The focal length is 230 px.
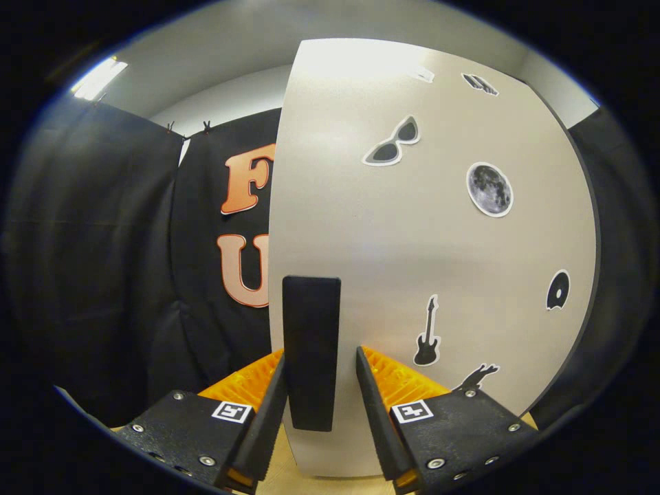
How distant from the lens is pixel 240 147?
0.743 m

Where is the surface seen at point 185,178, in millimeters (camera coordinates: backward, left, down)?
(-758, 593, -337)

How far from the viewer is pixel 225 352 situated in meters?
0.731

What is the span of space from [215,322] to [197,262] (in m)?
0.271

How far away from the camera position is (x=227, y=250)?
0.735 m

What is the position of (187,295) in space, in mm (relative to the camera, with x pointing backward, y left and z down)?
(-744, 563, 214)

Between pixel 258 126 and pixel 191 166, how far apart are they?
33.4cm

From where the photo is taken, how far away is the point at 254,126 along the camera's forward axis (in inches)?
29.31

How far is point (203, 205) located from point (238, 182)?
0.176 m

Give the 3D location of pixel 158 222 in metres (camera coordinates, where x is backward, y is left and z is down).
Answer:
(-0.707, 0.682, -0.124)

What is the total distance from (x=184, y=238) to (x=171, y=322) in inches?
15.49

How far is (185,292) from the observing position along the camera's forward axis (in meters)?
0.745

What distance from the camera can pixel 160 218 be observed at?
714 mm

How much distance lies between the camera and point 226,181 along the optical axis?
73.6 cm

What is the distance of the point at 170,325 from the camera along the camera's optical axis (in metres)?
0.684

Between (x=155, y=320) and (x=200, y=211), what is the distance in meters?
0.535

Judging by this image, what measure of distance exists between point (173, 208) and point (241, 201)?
337 millimetres

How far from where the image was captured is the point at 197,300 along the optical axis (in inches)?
29.20
